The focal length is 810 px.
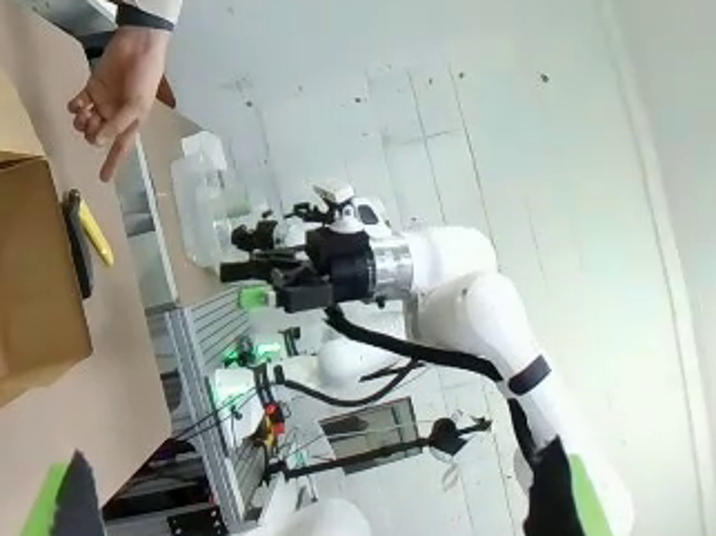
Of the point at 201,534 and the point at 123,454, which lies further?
the point at 201,534

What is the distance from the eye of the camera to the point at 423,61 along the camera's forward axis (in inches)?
133.29

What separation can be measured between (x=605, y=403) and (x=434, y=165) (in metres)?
1.345

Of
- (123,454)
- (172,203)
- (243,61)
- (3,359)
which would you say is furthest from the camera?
(243,61)

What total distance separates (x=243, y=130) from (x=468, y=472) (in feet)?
5.995

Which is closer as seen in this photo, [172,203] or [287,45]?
[172,203]

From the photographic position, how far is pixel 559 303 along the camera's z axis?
138.57 inches

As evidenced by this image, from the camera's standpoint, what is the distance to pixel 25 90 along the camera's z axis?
2.774 feet

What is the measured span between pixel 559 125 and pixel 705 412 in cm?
148.6

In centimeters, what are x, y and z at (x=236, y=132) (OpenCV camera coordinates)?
(-51.4, -58.0, 338.5)

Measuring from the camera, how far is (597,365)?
3.555 metres

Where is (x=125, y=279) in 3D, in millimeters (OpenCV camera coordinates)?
(-321, 17, 1084)

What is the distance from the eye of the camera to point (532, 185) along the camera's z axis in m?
3.462

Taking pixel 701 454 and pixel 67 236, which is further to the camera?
pixel 701 454

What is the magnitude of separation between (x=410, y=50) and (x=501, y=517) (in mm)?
2147

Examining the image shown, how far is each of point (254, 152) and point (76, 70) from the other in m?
2.368

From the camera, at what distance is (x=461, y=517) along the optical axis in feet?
11.823

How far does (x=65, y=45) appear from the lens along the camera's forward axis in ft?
3.361

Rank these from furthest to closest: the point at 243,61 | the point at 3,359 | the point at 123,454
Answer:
1. the point at 243,61
2. the point at 123,454
3. the point at 3,359

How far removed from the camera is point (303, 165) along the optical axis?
3414mm

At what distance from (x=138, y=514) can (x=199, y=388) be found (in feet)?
1.560

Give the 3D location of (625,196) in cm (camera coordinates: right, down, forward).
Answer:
(121.1, -30.7, 349.2)

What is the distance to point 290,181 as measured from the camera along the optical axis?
11.216 feet
